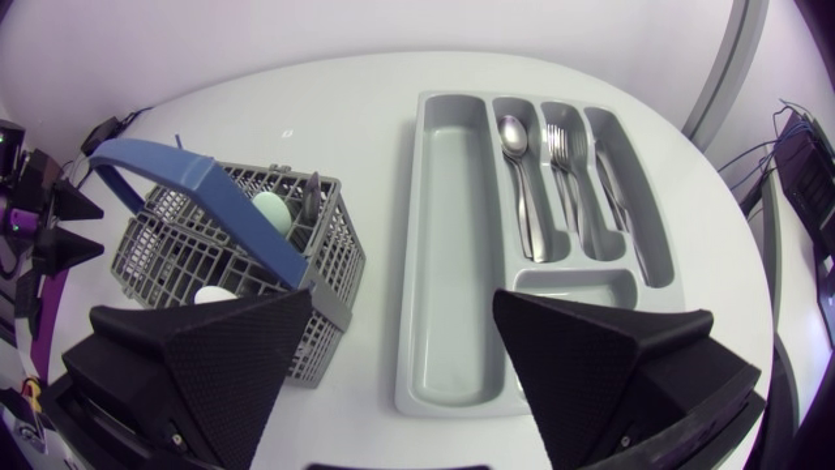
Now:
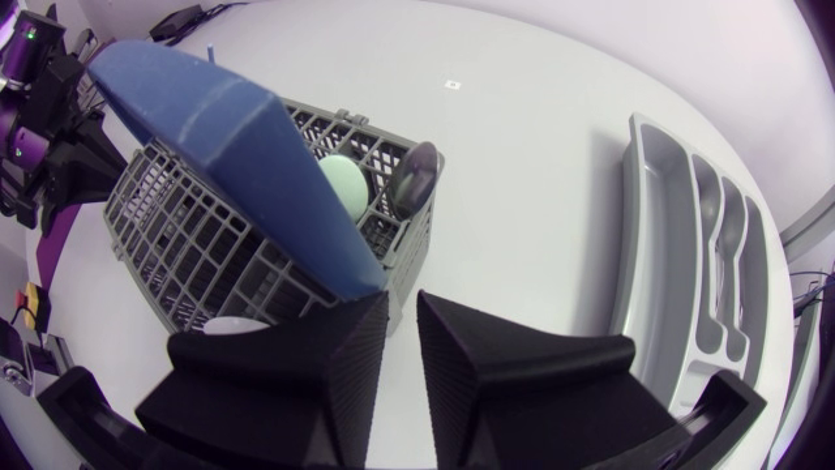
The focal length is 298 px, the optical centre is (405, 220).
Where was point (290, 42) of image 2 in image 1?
[182, 137]
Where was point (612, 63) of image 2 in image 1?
[436, 57]
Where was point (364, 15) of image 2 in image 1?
[231, 97]
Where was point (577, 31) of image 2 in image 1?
[401, 44]
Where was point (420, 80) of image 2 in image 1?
[265, 138]
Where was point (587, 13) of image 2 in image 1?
[403, 25]
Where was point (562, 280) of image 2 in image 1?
[371, 246]
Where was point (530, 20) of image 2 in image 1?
[360, 52]
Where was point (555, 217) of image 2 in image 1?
[361, 202]
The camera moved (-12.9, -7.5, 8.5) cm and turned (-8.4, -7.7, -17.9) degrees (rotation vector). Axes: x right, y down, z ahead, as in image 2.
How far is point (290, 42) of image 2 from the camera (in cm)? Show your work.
Match in image 1: (182, 137)
Lens distortion: too large to triangulate
Depth ≈ 42.5 cm
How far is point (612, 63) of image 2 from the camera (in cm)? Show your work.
Match in image 1: (436, 57)
Lens distortion: too large to triangulate
Depth ≈ 37.6 cm
